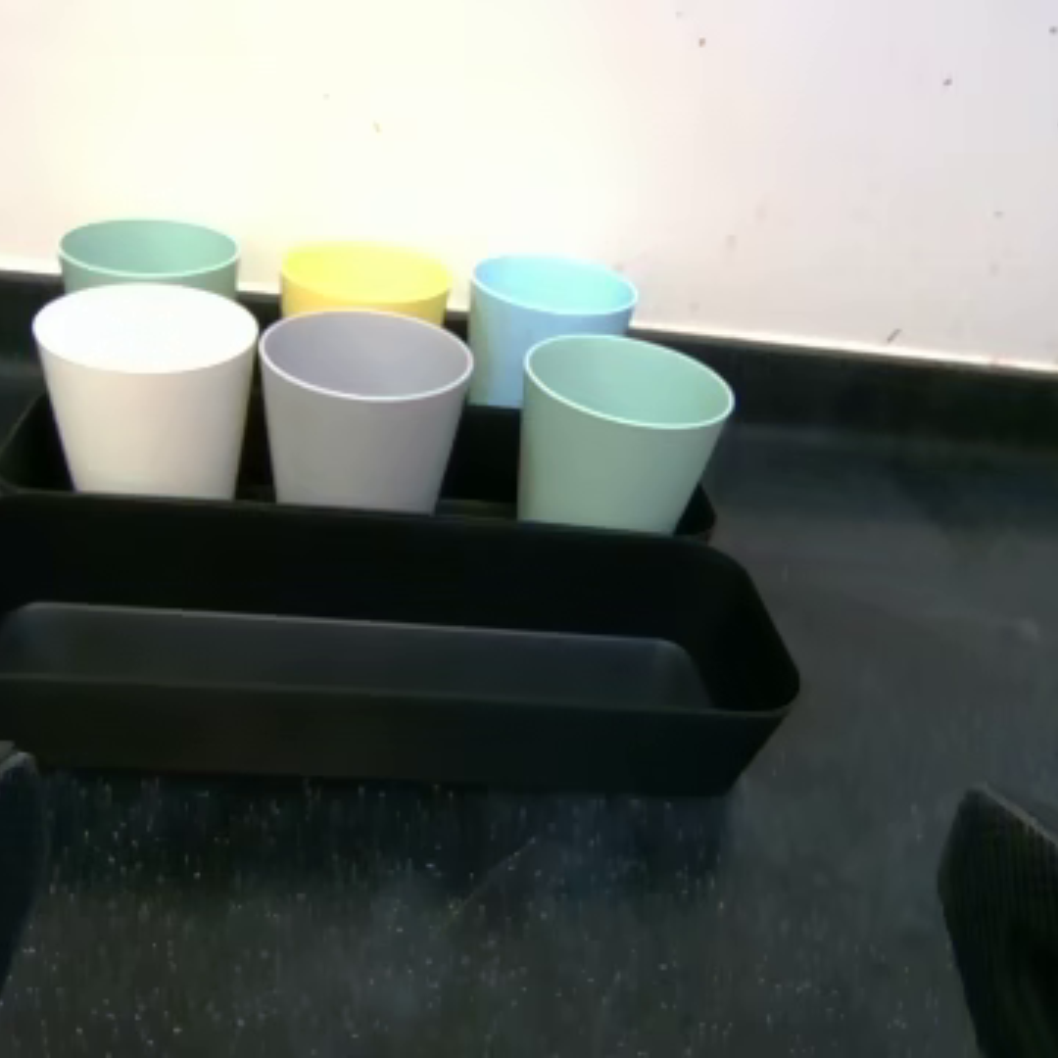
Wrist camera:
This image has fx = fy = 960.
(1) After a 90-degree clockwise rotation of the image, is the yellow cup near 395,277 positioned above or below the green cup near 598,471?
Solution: above
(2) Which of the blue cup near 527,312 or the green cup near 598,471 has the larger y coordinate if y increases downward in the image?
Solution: the green cup
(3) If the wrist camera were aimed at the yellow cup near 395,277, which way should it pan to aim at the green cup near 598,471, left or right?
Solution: right
